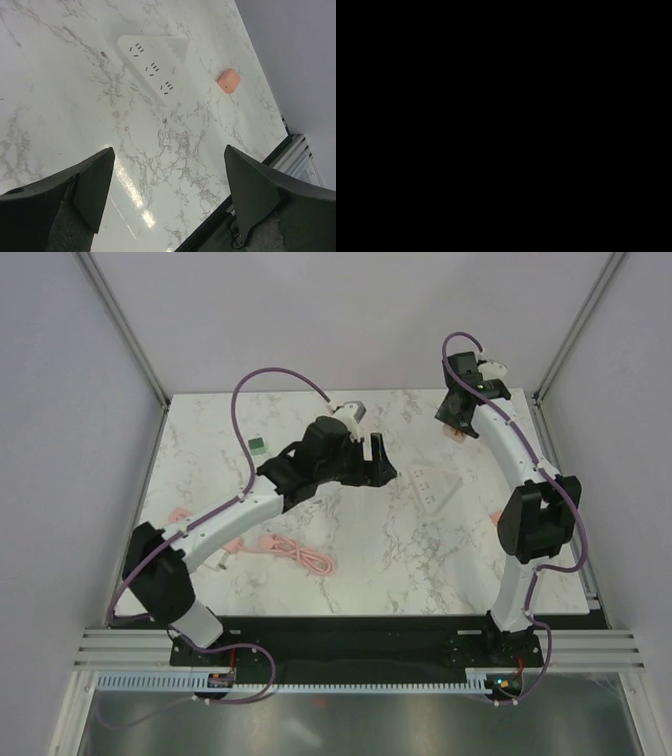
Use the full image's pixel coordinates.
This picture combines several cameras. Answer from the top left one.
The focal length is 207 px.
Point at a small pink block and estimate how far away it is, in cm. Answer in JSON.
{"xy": [229, 81], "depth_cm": 47.2}
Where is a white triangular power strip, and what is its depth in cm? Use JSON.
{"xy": [152, 65], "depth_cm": 36.6}
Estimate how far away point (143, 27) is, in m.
0.40
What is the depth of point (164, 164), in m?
0.40
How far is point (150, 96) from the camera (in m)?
0.40
